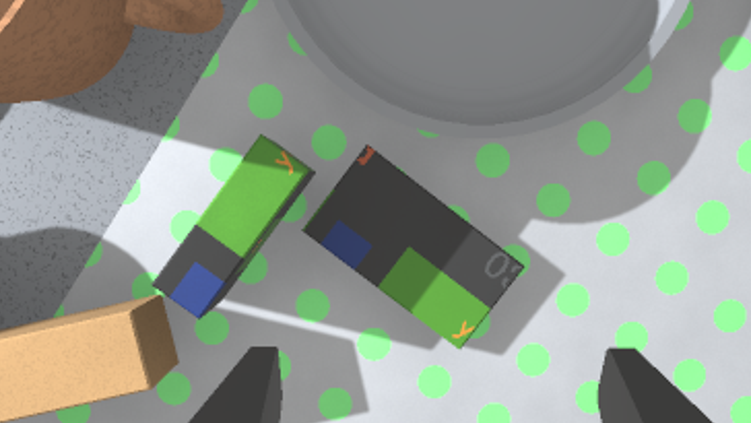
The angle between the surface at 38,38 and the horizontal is 89 deg.
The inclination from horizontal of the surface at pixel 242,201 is 0 deg.
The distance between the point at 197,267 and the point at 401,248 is 74 mm.
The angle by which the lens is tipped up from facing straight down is 2 deg.
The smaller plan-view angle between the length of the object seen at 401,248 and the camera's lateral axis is 37 deg.
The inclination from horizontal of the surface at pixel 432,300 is 0 deg.
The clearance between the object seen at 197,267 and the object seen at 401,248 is 8 mm.
